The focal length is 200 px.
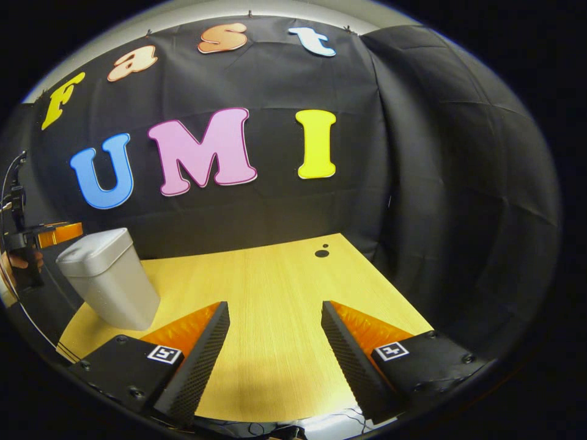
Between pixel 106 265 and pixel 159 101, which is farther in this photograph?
pixel 159 101

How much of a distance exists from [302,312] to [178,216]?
560mm

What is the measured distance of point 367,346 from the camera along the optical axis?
0.076 meters

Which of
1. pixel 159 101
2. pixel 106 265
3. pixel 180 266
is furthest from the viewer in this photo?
pixel 180 266

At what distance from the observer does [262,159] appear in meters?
0.615

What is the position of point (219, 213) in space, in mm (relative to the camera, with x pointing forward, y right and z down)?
(668, -264, -27)

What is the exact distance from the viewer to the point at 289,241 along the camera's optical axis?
0.802 metres

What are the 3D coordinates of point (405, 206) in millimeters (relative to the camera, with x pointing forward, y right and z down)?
(675, 443, -63)

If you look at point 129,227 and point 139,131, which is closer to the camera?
point 139,131

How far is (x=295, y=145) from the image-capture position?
0.621m

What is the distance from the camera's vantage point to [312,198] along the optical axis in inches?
28.81

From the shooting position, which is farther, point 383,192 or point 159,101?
point 383,192

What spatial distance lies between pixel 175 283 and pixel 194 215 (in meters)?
0.290

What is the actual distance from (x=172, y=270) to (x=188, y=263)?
76mm

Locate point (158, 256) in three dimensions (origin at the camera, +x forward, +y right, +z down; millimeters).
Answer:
(684, -580, 182)

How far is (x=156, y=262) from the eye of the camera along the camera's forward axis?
0.674 m

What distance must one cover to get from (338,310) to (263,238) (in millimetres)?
656

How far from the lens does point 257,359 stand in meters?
0.292

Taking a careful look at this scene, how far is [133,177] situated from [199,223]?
0.328 meters

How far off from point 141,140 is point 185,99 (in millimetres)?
216

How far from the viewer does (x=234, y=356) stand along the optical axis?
0.295 m

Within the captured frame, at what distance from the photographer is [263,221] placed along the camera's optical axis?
2.386 feet

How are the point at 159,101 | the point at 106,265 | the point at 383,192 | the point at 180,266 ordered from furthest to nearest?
the point at 383,192 → the point at 180,266 → the point at 159,101 → the point at 106,265
